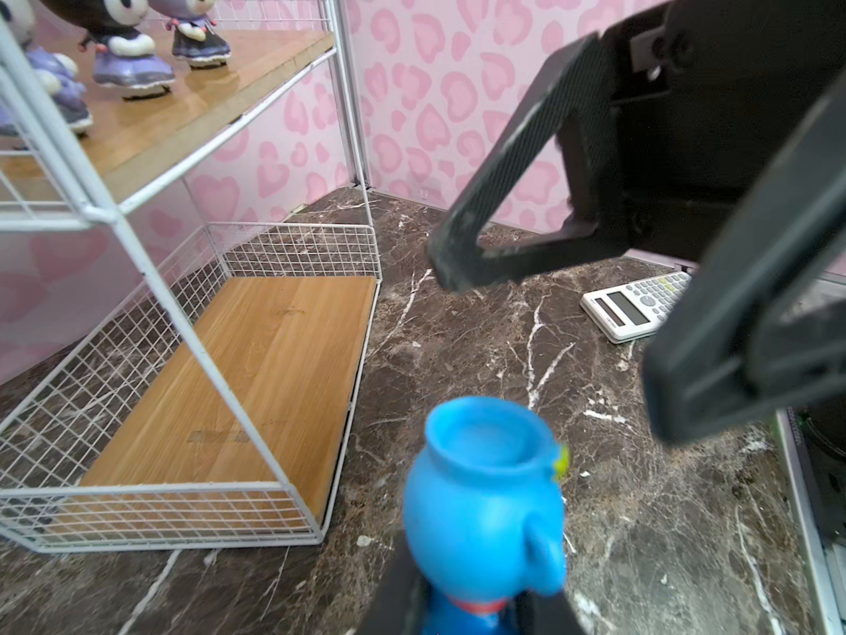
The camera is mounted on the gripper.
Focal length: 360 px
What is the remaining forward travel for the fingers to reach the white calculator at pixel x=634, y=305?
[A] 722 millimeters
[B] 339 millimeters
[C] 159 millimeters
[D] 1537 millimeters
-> B
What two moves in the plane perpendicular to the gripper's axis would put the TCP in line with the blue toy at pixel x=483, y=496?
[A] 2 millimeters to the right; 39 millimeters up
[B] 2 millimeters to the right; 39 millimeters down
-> A
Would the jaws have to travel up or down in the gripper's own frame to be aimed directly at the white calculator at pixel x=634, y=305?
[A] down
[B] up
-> A
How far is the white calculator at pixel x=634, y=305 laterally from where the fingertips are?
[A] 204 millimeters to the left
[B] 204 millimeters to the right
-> B
